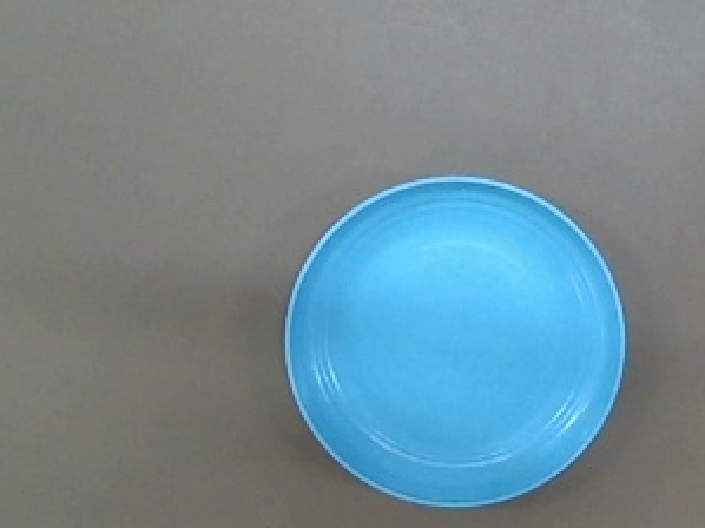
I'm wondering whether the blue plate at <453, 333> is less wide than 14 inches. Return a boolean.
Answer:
True
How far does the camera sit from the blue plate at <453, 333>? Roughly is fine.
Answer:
22 inches
